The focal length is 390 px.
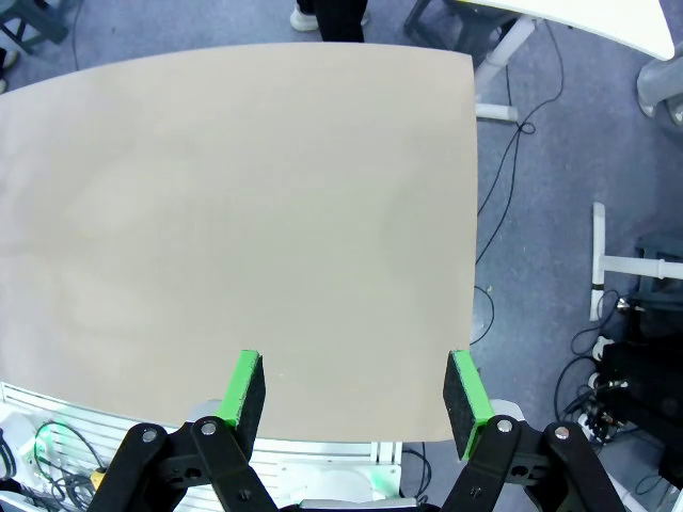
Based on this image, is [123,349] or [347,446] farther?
[347,446]

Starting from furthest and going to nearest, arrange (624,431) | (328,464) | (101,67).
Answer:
(624,431), (328,464), (101,67)

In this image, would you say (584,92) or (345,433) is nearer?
(345,433)

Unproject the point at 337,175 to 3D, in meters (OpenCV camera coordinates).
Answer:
(-0.007, -0.123, 0.528)

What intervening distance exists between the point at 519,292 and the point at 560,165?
564mm

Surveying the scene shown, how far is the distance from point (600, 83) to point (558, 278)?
3.133 feet

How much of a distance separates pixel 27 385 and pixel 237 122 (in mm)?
641

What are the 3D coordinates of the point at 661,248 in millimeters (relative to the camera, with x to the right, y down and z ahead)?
(1340, -67, 1233)

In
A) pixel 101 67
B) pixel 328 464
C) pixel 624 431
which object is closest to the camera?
pixel 101 67

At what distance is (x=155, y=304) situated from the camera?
1.759 feet

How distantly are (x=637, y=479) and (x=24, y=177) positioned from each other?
2813 millimetres

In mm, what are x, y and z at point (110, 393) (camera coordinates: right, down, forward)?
(-391, 217, 543)

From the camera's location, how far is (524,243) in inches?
55.89

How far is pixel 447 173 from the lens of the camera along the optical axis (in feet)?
1.730

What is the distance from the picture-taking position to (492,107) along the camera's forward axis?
1348 millimetres

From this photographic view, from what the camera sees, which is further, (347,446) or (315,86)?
(347,446)

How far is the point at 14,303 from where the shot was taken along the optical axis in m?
0.537

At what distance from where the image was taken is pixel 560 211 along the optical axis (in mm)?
1411

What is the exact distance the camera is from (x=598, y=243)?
1380 millimetres

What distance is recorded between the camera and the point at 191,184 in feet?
1.733

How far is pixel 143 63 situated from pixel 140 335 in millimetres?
444

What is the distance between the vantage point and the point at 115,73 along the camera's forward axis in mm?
519

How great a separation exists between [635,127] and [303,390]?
1.879 m
